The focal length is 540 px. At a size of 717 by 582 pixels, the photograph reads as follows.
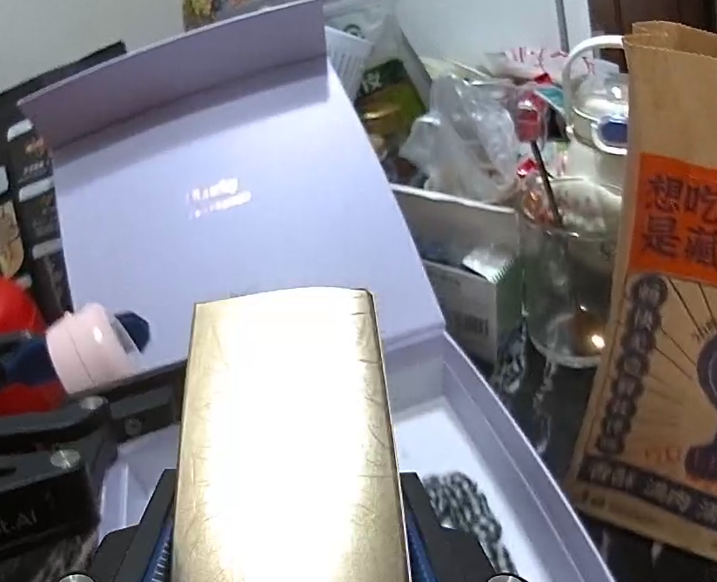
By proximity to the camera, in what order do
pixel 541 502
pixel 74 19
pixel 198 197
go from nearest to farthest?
pixel 541 502 → pixel 198 197 → pixel 74 19

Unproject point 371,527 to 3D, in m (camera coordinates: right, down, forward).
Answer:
(0.003, 0.042, 0.090)

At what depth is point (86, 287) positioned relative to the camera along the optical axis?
1.044 feet

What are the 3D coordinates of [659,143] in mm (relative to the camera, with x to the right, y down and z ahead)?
(99, -50, 151)

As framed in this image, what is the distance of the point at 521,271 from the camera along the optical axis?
0.364m

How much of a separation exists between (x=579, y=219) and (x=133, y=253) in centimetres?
31.2

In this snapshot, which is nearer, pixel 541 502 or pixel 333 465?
pixel 333 465

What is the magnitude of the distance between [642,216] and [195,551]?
0.170 m

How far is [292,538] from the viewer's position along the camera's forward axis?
8.9 cm

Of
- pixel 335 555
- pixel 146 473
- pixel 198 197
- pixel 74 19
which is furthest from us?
pixel 74 19

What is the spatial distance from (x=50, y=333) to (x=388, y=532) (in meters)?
0.122

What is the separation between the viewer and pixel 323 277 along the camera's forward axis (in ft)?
1.073

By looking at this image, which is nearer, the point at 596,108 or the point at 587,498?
the point at 587,498

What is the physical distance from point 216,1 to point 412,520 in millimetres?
633

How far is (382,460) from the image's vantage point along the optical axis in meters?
0.100

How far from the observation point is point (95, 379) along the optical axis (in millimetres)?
142

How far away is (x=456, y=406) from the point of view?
1.076 ft

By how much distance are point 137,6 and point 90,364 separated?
0.689 meters

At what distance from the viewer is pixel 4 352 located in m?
0.164

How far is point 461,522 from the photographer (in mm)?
249

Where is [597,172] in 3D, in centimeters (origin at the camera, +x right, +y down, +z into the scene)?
(18.0, -9.1, 36.9)

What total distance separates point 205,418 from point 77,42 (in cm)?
64.0

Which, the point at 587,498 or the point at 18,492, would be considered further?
the point at 587,498
